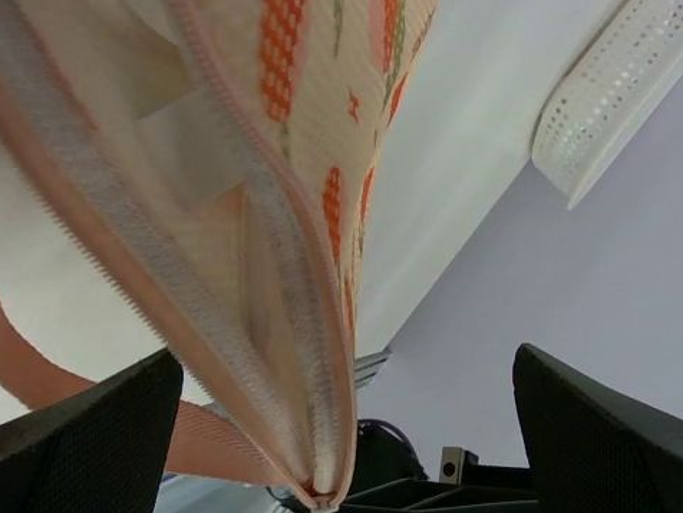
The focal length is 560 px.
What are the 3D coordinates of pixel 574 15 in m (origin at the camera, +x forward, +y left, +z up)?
(0.493, -0.203, 0.209)

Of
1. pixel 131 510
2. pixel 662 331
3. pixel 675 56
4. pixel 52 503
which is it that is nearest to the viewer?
pixel 52 503

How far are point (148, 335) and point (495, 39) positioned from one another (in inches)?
11.46

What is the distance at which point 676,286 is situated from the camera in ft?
2.539

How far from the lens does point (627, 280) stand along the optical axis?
31.33 inches

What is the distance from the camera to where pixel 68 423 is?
9.1cm

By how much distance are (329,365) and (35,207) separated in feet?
0.353

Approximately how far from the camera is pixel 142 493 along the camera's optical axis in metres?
0.119

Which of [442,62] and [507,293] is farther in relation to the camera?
[507,293]

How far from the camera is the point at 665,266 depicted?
0.782 meters

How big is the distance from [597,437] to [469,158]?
1.487 ft

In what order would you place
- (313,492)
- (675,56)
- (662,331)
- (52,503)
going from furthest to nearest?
1. (662,331)
2. (675,56)
3. (313,492)
4. (52,503)

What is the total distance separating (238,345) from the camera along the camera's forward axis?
116 mm

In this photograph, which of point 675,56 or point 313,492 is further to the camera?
point 675,56

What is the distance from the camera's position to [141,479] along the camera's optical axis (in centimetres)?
11.9

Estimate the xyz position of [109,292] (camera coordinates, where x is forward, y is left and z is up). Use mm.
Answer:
(223, 92, -14)

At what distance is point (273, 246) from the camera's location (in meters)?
0.109

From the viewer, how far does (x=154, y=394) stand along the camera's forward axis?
127 millimetres

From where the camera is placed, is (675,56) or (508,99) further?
(675,56)

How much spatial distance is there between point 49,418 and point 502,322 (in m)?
0.815

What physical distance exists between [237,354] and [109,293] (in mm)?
129

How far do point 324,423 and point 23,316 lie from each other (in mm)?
125

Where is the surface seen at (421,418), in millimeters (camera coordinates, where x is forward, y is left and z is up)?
(882, -127, -259)
